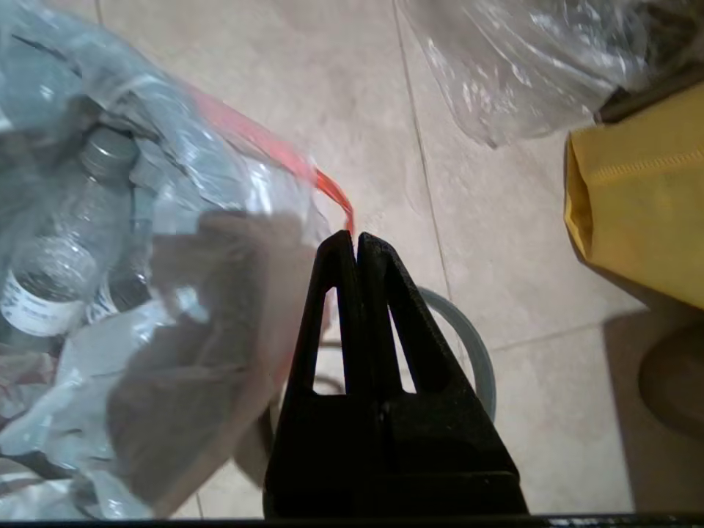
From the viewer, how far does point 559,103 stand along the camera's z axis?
504 mm

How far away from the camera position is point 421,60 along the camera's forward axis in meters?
0.519

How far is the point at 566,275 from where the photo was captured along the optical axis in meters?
0.564

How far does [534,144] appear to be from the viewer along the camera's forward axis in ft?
1.816

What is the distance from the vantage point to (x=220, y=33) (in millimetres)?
477

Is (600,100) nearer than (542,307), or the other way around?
(600,100)

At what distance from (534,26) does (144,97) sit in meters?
0.409

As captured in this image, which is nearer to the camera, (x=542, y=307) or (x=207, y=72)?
(x=207, y=72)

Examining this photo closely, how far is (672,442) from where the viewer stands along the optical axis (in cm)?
59.3

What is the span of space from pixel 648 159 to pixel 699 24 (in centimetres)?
13.2

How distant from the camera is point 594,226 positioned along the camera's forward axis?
531mm

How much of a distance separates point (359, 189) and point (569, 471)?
16.06 inches

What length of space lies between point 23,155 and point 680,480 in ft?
2.450

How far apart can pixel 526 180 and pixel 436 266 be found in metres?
0.146

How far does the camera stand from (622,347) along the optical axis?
0.580 meters

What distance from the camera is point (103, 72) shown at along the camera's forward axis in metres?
0.197

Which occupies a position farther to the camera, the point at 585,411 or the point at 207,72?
the point at 585,411

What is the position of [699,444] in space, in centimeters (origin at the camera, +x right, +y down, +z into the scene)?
(42.3, 22.0, 60.2)

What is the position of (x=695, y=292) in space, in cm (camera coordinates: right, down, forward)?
(33.8, 2.9, 48.6)

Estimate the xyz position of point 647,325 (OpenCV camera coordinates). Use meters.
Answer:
(0.352, 0.074, 0.587)

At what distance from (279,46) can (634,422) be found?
23.38 inches
